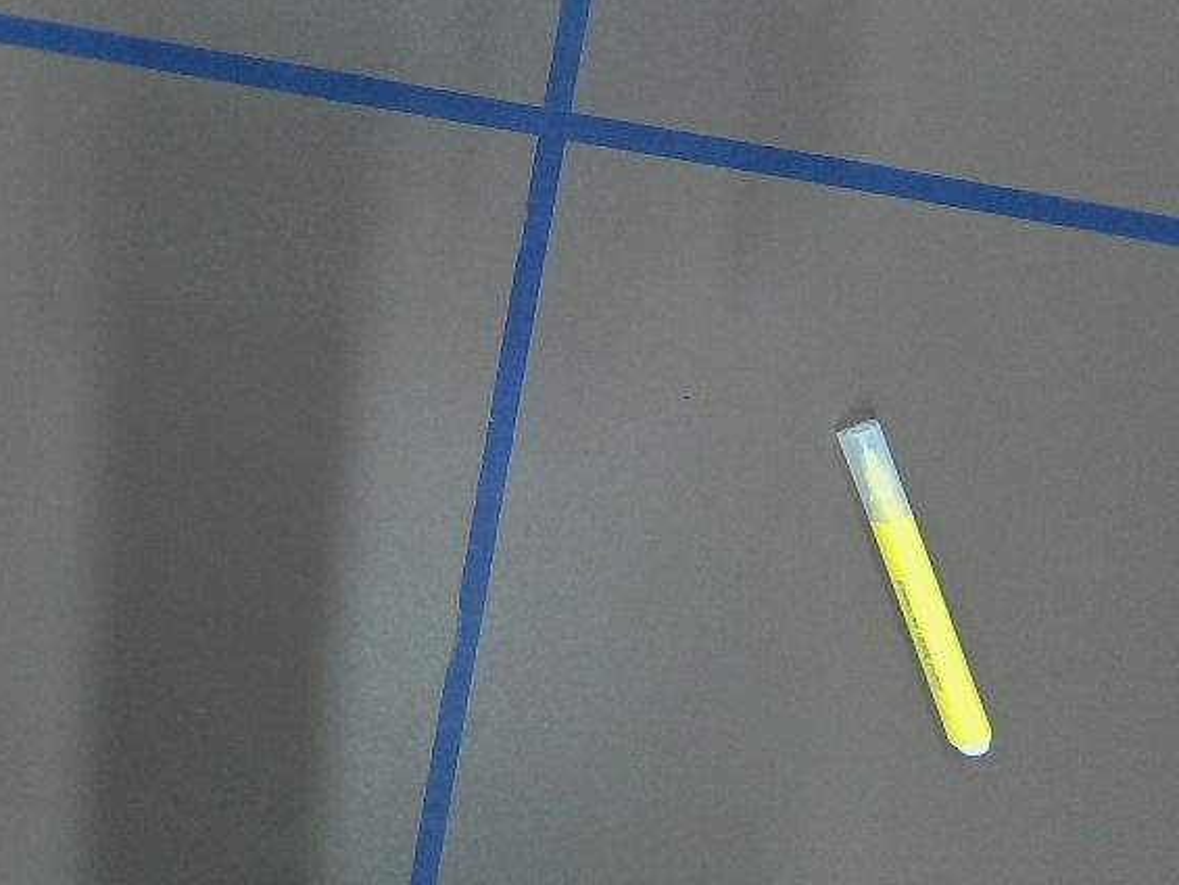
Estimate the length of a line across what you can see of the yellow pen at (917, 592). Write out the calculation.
Real span ~ 14.0 cm
Opposite edges: (857, 425), (977, 756)
Apparent span = sqrt((977 - 857)**2 + (756 - 425)**2) = 352 px
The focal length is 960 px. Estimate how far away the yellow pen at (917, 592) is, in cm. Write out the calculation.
Depth = focal length * real span / apparent span = 960 * 14.0 / 352 = 38.2 cm
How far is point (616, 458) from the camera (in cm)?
36.4
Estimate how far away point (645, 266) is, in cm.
35.6
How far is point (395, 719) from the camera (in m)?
0.37
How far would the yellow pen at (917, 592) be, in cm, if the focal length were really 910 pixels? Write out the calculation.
Depth = focal length * real span / apparent span = 910 * 14.0 / 352 = 36.2 cm
